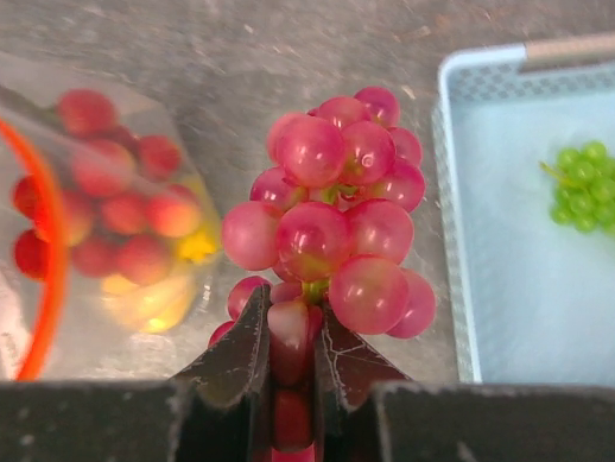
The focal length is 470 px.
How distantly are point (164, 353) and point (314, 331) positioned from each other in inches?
13.74

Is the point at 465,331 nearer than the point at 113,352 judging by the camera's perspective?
Yes

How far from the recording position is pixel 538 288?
0.40 metres

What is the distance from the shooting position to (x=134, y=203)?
304 millimetres

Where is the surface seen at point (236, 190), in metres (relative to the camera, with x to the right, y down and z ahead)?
(-0.066, -0.037, 0.433)

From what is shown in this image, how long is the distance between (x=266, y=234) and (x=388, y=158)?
0.140 feet

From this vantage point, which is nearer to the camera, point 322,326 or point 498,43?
point 322,326

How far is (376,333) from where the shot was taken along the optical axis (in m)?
0.11

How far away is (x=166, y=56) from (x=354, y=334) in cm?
42.3

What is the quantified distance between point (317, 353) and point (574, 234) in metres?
0.39

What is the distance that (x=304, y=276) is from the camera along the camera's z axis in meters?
0.12

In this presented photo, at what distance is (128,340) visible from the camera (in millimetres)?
421

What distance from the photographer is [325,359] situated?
3.55 inches

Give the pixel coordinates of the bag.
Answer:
(64, 228)

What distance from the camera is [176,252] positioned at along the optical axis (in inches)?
13.12

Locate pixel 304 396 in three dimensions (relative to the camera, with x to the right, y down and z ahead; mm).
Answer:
(-1, 40, 113)

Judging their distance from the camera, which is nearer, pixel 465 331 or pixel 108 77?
pixel 465 331

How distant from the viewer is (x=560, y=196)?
39.9 centimetres
